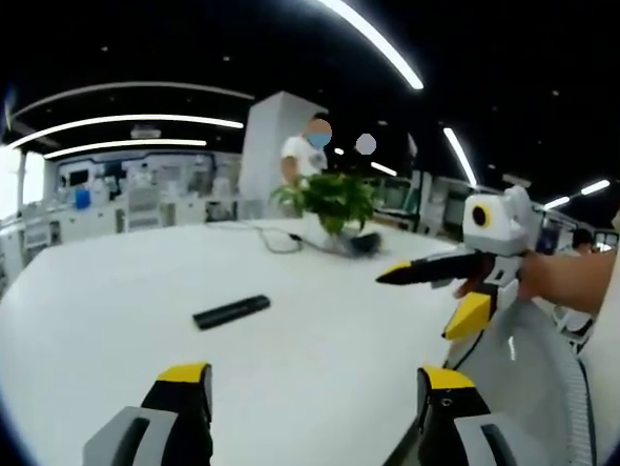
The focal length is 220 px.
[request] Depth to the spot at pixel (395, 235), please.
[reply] 1.279 m
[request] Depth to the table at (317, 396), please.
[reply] 0.215 m
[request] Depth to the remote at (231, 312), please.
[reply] 0.349 m
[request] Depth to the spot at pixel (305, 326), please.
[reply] 0.361 m
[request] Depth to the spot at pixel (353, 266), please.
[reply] 0.673 m
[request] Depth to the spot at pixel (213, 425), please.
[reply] 0.152 m
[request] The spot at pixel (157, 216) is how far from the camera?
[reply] 2.228 m
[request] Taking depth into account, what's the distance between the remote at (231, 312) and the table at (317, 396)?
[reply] 0.205 m
